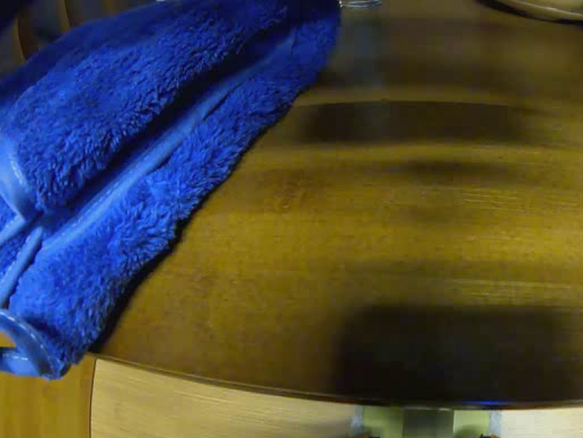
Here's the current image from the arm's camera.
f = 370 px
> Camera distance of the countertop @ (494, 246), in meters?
approx. 0.080 m
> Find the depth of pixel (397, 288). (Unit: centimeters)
approx. 8.1 cm
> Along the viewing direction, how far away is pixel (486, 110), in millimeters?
approx. 115 mm
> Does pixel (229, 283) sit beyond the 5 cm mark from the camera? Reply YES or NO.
YES
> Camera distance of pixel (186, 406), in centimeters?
approx. 20.1 cm
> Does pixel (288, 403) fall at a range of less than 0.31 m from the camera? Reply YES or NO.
YES
